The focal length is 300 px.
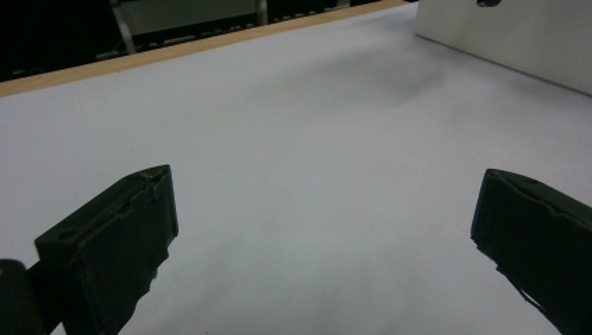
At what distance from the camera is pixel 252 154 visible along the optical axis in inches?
9.60

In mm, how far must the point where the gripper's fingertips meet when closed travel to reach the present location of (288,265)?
77

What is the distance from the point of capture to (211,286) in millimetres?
162

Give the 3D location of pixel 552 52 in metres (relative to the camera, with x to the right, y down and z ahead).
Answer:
(0.277, -0.125, 0.326)

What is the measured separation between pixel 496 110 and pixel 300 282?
0.866 ft

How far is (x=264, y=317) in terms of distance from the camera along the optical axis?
151 mm

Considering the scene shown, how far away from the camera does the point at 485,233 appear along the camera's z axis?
0.280ft

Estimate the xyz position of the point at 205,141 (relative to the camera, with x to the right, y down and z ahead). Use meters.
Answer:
(-0.076, -0.022, 0.256)

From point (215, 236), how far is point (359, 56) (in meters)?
0.31

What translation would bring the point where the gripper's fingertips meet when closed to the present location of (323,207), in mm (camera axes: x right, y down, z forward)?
(9, 19, 91)

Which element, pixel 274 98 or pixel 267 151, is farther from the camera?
pixel 274 98

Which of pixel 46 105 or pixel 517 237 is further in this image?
pixel 46 105

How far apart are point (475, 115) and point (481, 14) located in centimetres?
16.0

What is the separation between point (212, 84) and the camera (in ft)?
1.08

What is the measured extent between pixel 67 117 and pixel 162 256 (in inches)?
10.82

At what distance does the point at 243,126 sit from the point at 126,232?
212 mm

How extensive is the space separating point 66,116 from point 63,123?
0.01 metres

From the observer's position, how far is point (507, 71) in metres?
0.36

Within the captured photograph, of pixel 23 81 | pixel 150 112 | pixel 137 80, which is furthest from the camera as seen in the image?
pixel 23 81

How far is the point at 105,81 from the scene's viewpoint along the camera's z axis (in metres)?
0.33

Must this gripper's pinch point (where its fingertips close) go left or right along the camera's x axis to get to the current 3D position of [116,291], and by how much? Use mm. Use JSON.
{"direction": "left", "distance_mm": 48}

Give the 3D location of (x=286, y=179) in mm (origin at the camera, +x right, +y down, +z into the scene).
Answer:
(-7, 8, 224)

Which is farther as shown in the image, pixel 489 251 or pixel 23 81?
pixel 23 81

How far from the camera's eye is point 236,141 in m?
0.26

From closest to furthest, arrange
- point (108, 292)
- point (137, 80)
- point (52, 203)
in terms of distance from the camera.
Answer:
point (108, 292) < point (52, 203) < point (137, 80)

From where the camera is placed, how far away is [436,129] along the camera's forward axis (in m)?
0.27

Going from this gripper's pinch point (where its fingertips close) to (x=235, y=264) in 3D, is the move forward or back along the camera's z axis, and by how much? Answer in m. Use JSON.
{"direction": "forward", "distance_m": 0.059}
